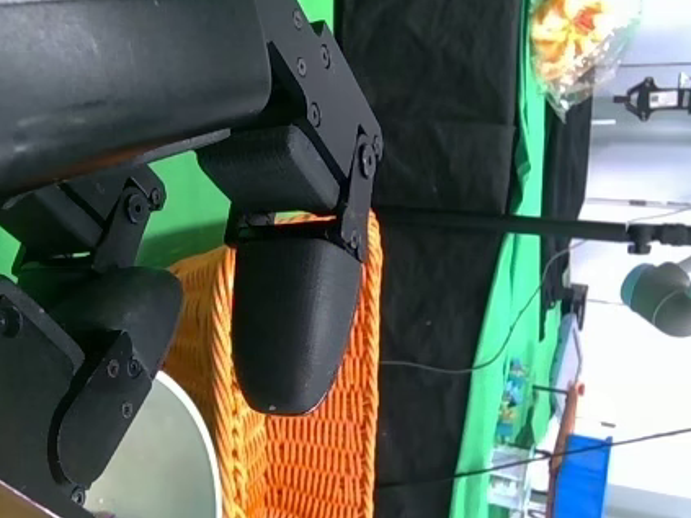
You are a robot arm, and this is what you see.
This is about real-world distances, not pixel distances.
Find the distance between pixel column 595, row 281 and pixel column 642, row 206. About 32.6 cm apart.
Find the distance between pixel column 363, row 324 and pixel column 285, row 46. About 36.8 cm apart.
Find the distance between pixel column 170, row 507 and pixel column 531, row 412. About 106.6 cm apart.
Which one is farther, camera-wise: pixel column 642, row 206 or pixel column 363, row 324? Pixel column 642, row 206 is further.
